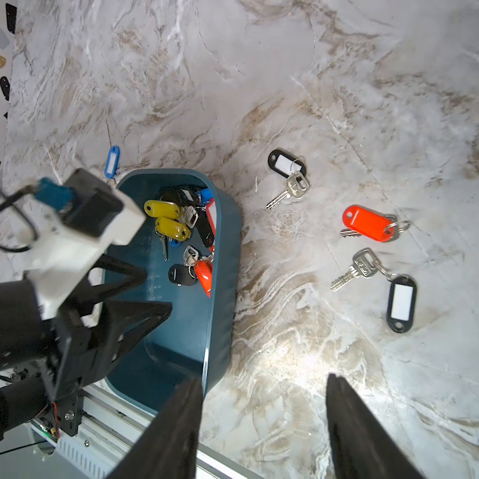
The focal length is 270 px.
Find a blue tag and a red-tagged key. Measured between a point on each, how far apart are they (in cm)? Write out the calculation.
Blue tag: at (111, 160), depth ≈ 42.0 cm
Red-tagged key: at (369, 224), depth ≈ 25.8 cm
Offset across the image ≈ 35.4 cm
Depth offset = 42.0 - 25.8 = 16.2 cm
Straight-line distance = √(offset across the image² + depth offset²) = √(35.4² + 16.2²) = 38.9 cm
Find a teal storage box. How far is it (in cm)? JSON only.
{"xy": [222, 265], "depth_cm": 26.9}
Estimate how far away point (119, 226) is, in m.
0.19
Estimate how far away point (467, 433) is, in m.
0.23
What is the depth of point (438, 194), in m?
0.24
